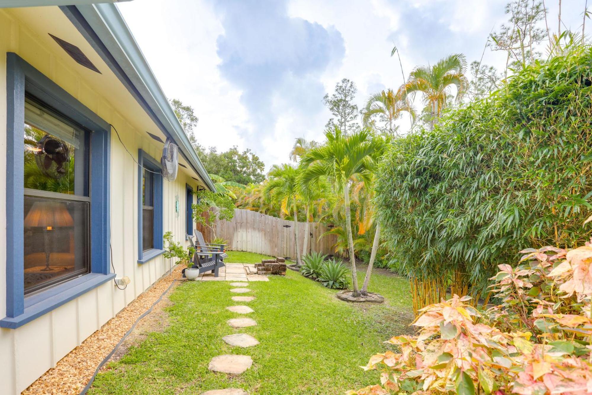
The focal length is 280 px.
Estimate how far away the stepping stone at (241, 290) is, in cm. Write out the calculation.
Opposite edges: (229, 290), (250, 290)
True size ≈ 39.4 cm
Apparent size = 250 − 229 = 21 px
Depth = focal length × true size ÷ apparent size = 280 × 39.4 ÷ 21 = 525.3 cm
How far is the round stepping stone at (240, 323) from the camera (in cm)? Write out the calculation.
Opposite edges: (228, 323), (256, 322)
True size ≈ 36.7 cm
Apparent size = √((256 − 228)² + (323 − 322)²) = 28 px
Depth = focal length × true size ÷ apparent size = 280 × 36.7 ÷ 28 = 367.0 cm
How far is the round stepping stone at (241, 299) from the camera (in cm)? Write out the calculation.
Opposite edges: (231, 298), (254, 298)
True size ≈ 39.3 cm
Apparent size = 254 − 231 = 23 px
Depth = focal length × true size ÷ apparent size = 280 × 39.3 ÷ 23 = 478.4 cm
